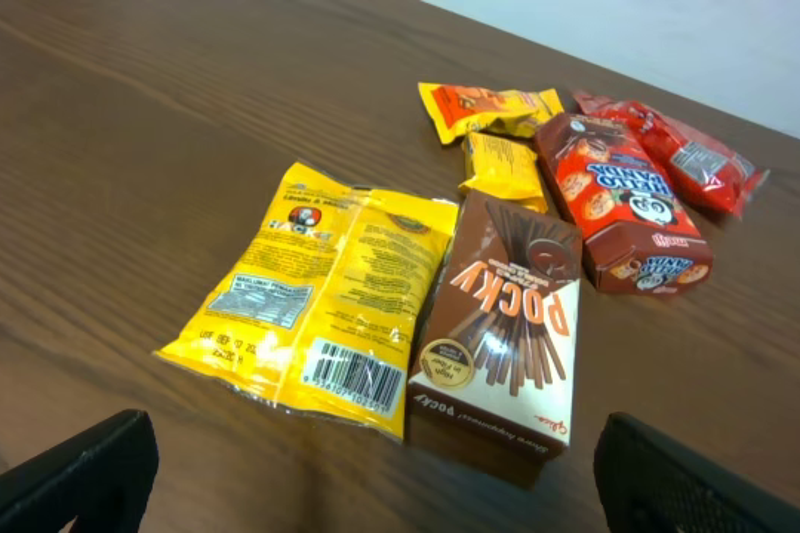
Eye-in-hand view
**Question:** Taking the top-left corner as the origin, which would have the minimum y pixel coordinate, the red foil packet at (716, 178) or the yellow packet at (298, 332)?
**Answer:** The red foil packet.

**Question:** If two balls were rolled at equal speed straight from the camera, one to the yellow packet at (298, 332) and one to the red foil packet at (716, 178), which object would be hit later, the red foil packet at (716, 178) or the yellow packet at (298, 332)?
**Answer:** The red foil packet.

**Question:** With focus locked on the yellow packet at (298, 332), does the red foil packet at (716, 178) sit behind the focus or in front of the focus?
**Answer:** Behind the focus.

**Question:** To stop the yellow packet at (298, 332) from being pushed sideways into the red foil packet at (716, 178), which side of the yellow packet at (298, 332) should a stopper go on, left or right, as the camera sees it?
**Answer:** Right.

**Question:** To extend this photo's scene beyond the red foil packet at (716, 178), continuing away from the gripper, should I add canvas on the right or left edge?
**Answer:** Right.

